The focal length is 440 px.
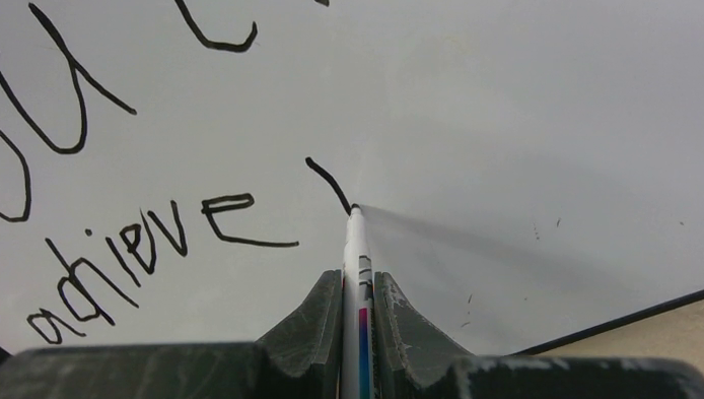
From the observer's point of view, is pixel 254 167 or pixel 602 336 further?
pixel 602 336

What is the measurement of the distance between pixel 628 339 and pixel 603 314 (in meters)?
0.029

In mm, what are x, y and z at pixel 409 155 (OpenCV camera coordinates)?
(24, -18, 181)

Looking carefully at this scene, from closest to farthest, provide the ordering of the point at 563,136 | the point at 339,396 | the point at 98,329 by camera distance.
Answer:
1. the point at 339,396
2. the point at 563,136
3. the point at 98,329

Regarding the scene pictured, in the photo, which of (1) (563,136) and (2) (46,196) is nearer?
(1) (563,136)

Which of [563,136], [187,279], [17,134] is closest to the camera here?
[563,136]

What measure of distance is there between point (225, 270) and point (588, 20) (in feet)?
0.615

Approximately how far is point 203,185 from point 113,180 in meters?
0.041

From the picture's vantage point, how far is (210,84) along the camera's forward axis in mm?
174

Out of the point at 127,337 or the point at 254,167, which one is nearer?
the point at 254,167

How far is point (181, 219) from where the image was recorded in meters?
0.207

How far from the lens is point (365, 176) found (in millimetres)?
187

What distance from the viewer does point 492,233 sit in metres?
0.195

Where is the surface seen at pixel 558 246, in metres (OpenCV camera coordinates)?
(0.094, 0.021, 0.196)

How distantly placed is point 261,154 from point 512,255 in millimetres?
121

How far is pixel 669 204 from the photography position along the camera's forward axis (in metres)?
0.182

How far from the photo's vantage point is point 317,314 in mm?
100

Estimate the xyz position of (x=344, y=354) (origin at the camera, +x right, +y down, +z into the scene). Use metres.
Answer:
(-0.002, 0.038, 0.108)

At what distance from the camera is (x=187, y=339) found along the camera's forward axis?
0.809ft

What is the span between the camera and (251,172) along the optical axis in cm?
19.1

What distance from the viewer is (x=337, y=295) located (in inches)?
4.57

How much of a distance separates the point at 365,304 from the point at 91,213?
154 millimetres

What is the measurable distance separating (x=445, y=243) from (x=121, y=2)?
16.0 centimetres
